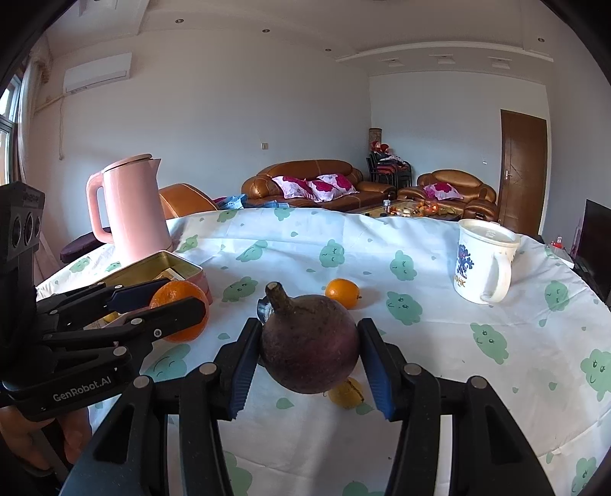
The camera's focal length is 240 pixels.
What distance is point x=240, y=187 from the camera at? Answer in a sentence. From where the picture was taken, point x=240, y=187 is about 2.72 metres away.
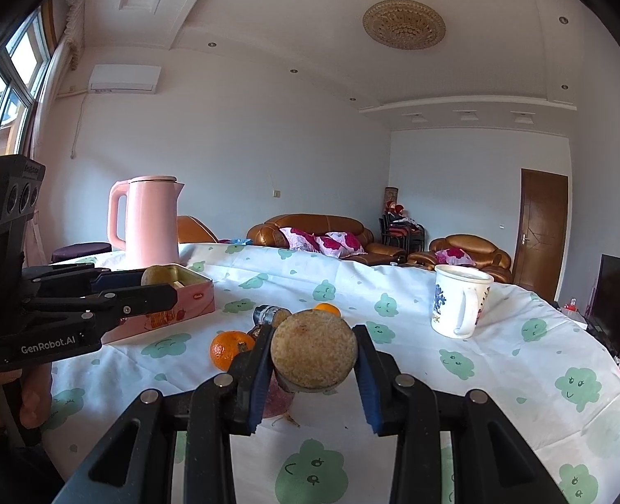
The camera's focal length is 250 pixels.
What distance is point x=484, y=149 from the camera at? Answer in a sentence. From where the picture was taken, point x=484, y=149 is about 3.26 metres away.
